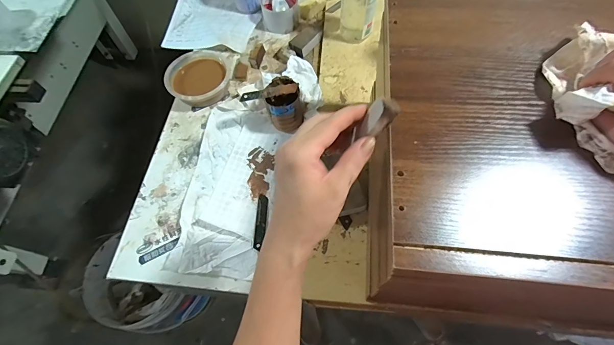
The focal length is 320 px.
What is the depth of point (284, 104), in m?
0.55
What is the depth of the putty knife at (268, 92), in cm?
55.1
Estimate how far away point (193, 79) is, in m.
0.64
